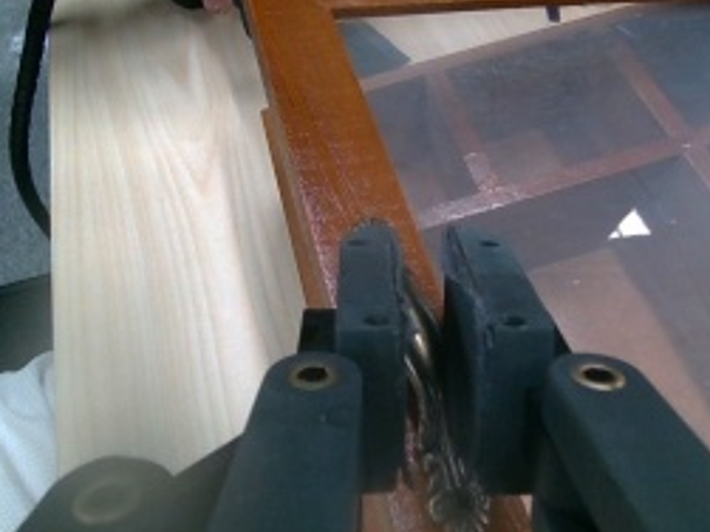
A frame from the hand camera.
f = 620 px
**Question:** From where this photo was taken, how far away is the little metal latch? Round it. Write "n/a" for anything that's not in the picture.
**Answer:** 9 centimeters

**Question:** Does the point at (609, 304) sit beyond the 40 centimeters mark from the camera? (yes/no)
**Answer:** no

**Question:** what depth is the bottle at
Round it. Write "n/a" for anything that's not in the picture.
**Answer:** n/a

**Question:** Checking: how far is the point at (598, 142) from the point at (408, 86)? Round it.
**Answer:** 6 centimeters

